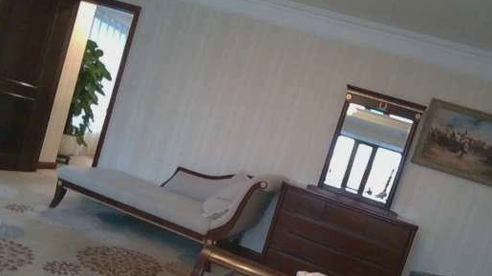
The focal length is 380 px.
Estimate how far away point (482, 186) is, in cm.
330.1
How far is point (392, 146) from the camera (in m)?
3.41
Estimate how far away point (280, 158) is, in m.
3.62
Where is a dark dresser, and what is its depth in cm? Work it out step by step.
Position in the image: (323, 233)
Endpoints: (272, 221), (404, 262)
Apparent size = √((404 − 272)² + (262 − 221)²) = 138 px
Actual size ≈ 112.3 cm
Depth = focal length × actual size ÷ apparent size = 380 × 112.3 ÷ 138 = 309.2 cm
